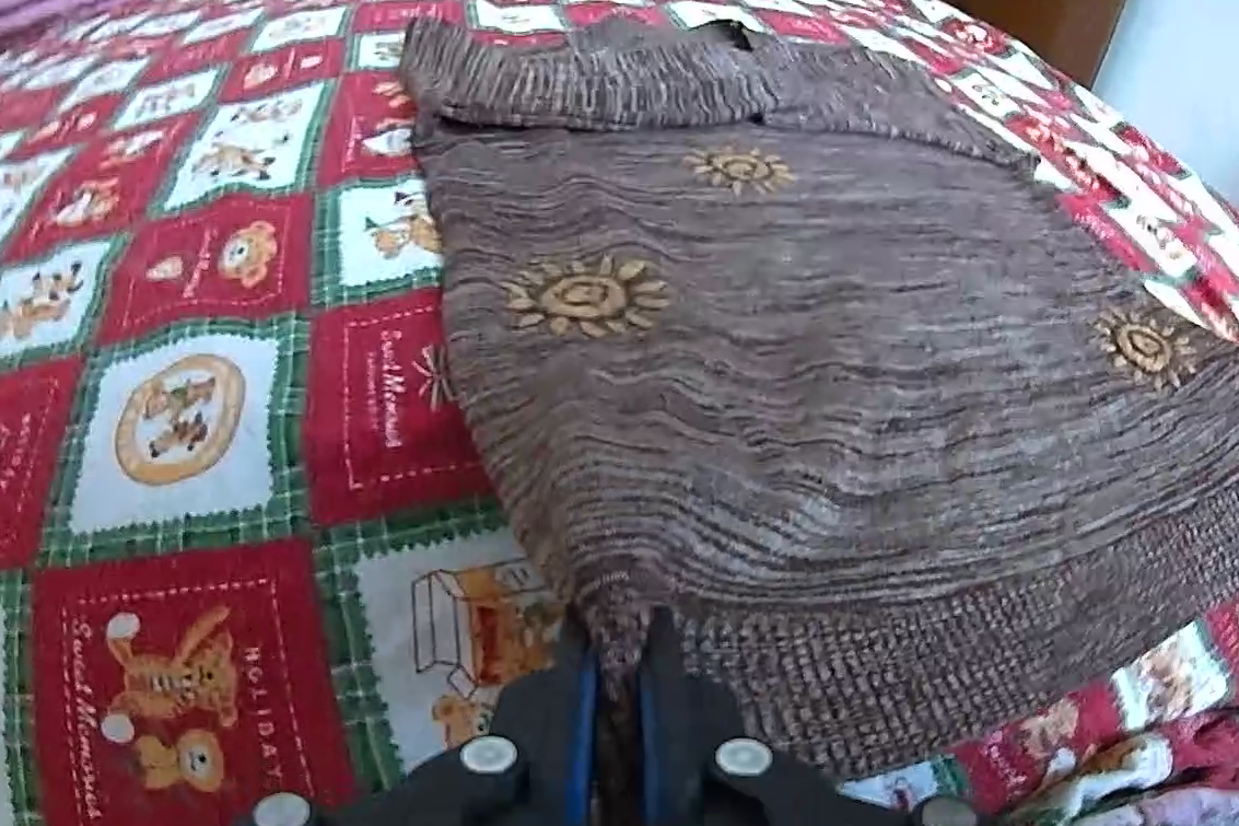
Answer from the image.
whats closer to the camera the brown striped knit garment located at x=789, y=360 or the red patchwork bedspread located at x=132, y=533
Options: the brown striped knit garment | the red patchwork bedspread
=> the red patchwork bedspread
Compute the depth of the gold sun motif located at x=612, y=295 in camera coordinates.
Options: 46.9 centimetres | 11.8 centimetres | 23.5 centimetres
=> 23.5 centimetres
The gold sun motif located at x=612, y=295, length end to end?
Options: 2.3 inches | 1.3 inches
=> 2.3 inches
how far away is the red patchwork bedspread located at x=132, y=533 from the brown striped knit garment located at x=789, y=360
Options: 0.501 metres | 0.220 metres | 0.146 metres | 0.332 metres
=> 0.220 metres
